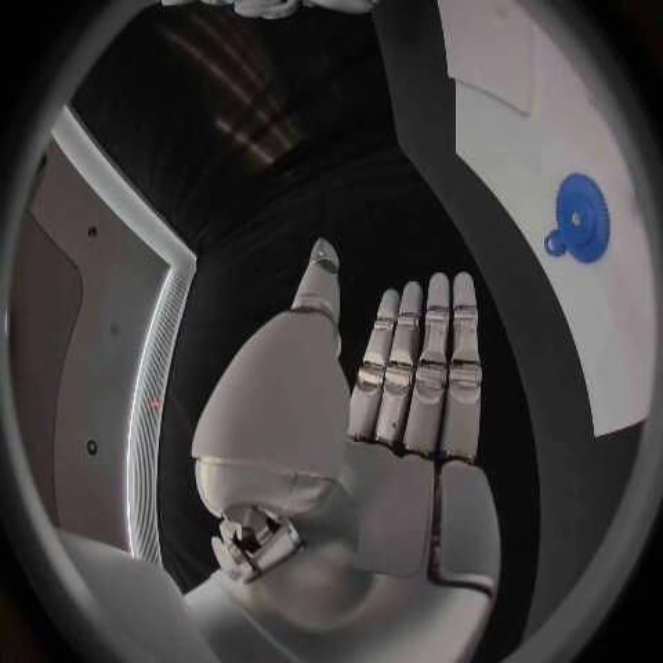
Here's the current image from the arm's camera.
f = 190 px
Q: Camera-to-spot at (388, 253) range in cm? Return JSON.
A: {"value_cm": 72.2}
Q: Depth of the spot at (372, 198) from the viewer in cm? Return JSON.
A: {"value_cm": 83.7}
Q: Does the spot at (227, 307) appear deeper in the image than the spot at (220, 256)? Return JSON.
A: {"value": false}
Q: Estimate how far the spot at (503, 333) lies from the spot at (372, 198) in the physical scene. (Unit: cm) Return JSON.
A: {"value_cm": 74.6}
